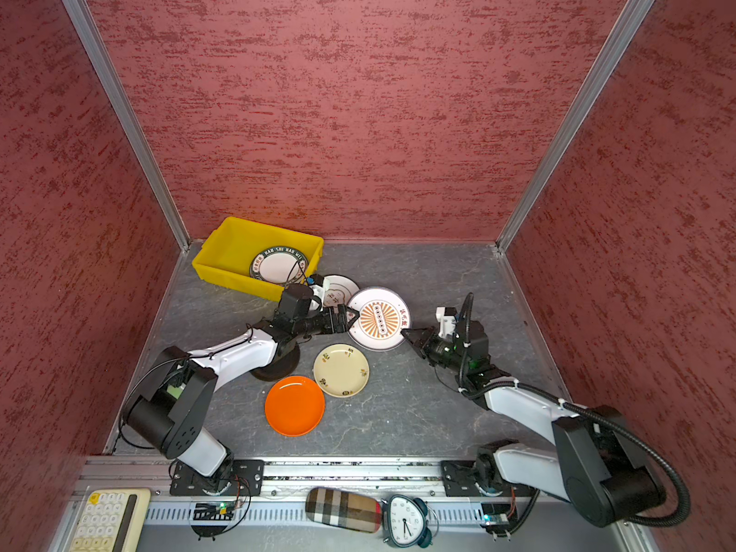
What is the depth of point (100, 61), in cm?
79.8
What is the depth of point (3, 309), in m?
0.572
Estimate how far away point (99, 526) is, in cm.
67.3
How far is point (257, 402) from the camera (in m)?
0.865
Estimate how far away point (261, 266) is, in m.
1.129
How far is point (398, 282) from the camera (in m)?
1.136
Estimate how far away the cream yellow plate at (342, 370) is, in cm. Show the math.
Edges: (313, 370), (370, 370)
Actual size ≈ 15.5 cm
Apparent size = 370 - 313 = 57 px
Focal length ≈ 330 px
Depth = focal length × actual size / apparent size = 330 × 15.5 / 57 = 89.7 cm
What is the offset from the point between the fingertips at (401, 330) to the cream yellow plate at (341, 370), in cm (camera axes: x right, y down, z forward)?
-15.9, 11.5, 3.6
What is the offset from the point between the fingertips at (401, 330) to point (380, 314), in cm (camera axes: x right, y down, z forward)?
-5.3, -4.0, 2.5
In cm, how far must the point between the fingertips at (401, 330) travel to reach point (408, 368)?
12.9
